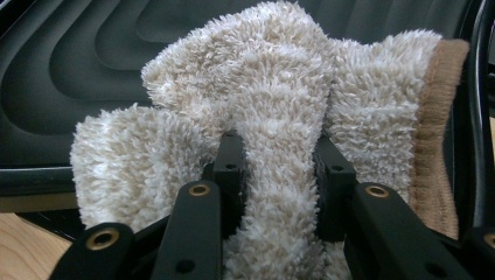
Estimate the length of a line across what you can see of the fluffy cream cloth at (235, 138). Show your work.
Real size ≈ 14.3 cm
Edge pixels: (77, 129), (440, 151)
Apparent size = √((440 - 77)² + (151 - 129)²) = 364 px
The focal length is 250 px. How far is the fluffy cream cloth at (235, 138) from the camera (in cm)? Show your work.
Depth = focal length × real size / apparent size = 250 × 14.3 / 364 = 9.8 cm
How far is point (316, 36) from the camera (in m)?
0.12
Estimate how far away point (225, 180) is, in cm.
7.8
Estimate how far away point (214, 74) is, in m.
0.12
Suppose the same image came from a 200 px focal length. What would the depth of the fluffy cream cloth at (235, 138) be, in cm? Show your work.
Depth = focal length × real size / apparent size = 200 × 14.3 / 364 = 7.9 cm
